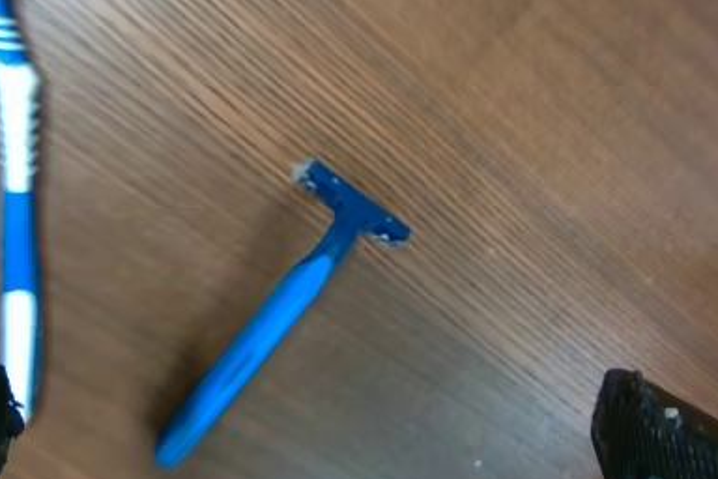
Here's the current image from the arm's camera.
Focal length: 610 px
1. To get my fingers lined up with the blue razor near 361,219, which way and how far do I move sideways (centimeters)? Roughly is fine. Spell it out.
right two centimetres
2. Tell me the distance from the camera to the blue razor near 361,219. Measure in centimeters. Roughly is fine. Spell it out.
nineteen centimetres
